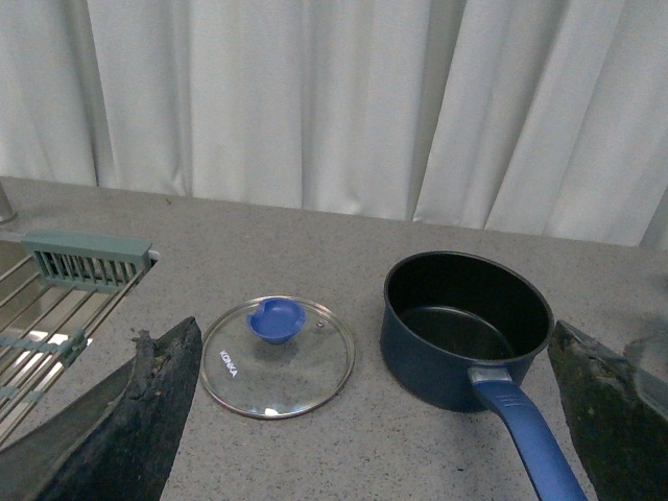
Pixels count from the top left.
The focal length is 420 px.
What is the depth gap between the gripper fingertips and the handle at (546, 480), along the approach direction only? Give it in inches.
I'd say 2.8 in.

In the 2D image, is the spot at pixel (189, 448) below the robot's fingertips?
Yes.

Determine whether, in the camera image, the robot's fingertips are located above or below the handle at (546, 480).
The robot's fingertips appear above the handle at (546, 480) in the camera image.

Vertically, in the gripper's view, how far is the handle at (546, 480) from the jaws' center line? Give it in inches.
Roughly 7.0 in down.

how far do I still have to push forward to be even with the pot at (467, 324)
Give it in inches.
Around 12.6 in to go.

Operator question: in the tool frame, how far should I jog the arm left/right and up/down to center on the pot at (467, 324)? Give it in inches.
Move the gripper 6.1 in to the right and 10.2 in down.

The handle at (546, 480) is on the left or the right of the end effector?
right

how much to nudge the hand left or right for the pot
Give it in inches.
Close to 6.1 in to the right.

